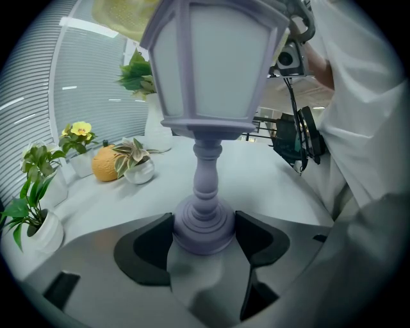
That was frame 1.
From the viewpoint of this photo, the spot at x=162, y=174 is 20.4 cm away.
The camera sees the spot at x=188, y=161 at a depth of 26.5 cm.
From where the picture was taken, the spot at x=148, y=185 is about 16.9 cm away.
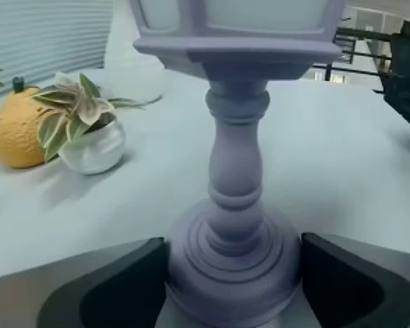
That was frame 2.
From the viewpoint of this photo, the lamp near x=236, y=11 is 3.2 cm away.
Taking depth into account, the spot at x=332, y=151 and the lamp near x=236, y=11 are 20.9 cm apart.
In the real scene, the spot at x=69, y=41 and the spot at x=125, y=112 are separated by 69.4 cm, point to point.
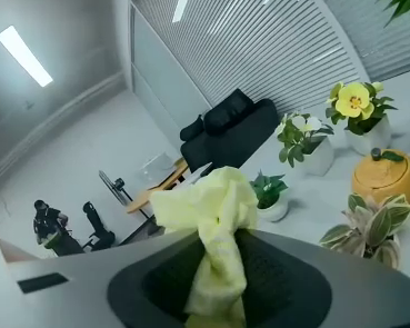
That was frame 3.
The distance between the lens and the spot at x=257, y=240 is 8.6 cm.
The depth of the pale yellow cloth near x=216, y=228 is 10.0 cm.
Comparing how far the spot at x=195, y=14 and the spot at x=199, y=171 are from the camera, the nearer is the spot at x=195, y=14.
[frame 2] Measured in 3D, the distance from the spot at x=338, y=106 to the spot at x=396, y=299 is 34.7 cm.
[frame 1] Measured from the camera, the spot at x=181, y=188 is 16.7 cm away.
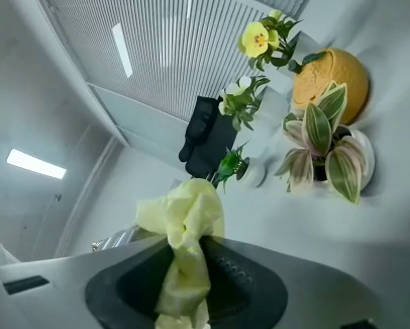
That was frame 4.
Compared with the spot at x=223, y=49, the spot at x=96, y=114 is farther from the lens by 163.5 cm.
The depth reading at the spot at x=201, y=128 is 105.4 cm.
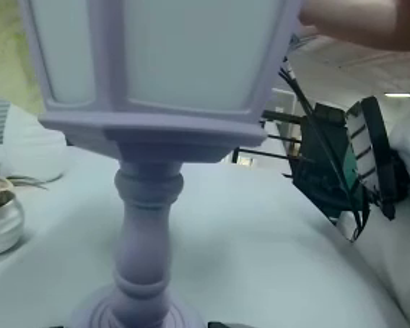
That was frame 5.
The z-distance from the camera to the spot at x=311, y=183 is 169.9 cm.
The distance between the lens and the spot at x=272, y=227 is 25.8 cm.
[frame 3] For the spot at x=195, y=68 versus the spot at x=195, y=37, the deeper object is the spot at x=195, y=68.
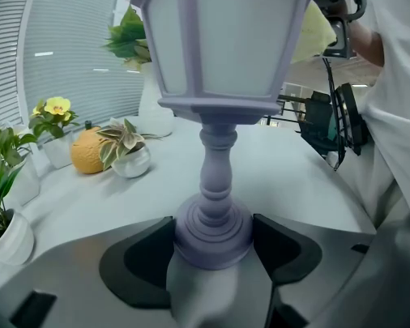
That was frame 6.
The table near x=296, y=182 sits 16.2 cm from the camera.
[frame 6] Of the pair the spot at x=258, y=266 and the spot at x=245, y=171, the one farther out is the spot at x=245, y=171.
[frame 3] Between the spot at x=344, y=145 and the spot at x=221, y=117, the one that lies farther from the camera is the spot at x=221, y=117.
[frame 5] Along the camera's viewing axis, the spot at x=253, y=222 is 26.1 cm out.
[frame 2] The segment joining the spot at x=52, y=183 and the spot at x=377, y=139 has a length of 36.2 cm.
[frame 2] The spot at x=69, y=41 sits 69.6 cm from the camera.
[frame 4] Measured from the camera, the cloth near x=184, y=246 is 9.1 cm away.
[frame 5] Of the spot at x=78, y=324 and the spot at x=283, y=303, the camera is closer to the spot at x=78, y=324.
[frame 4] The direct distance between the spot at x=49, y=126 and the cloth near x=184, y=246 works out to 296.6 cm.
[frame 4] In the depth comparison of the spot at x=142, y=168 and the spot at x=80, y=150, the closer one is the spot at x=80, y=150.
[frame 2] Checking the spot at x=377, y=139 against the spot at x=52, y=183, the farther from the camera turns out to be the spot at x=377, y=139.
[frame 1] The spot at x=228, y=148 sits 37.5 cm from the camera.
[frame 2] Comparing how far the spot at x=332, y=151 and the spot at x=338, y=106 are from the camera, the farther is the spot at x=338, y=106.
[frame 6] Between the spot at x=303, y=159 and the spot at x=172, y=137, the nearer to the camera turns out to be the spot at x=303, y=159.
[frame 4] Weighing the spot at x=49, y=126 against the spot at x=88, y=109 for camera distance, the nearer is the spot at x=49, y=126.
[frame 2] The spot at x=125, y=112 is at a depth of 31.8 cm.
